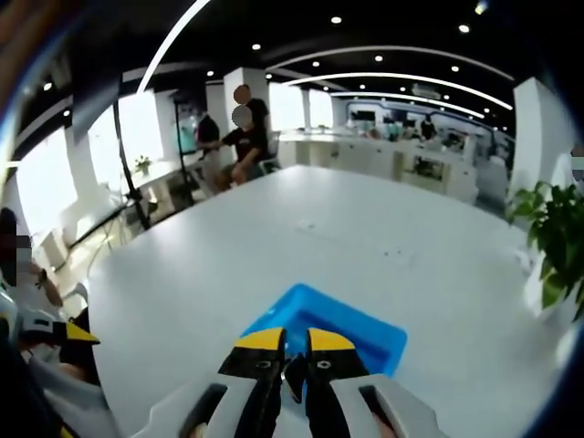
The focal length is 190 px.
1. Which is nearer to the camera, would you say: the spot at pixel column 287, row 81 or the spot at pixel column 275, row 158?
Of the two, the spot at pixel column 287, row 81 and the spot at pixel column 275, row 158, the one nearest the camera is the spot at pixel column 275, row 158.
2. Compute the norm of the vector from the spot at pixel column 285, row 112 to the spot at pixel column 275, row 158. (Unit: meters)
The actual distance between the spot at pixel column 285, row 112 and the spot at pixel column 275, row 158 is close to 2.96 m.
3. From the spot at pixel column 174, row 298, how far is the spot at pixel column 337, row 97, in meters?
distance from the spot at pixel column 174, row 298 to the spot at pixel column 337, row 97 is roughly 6.20 m
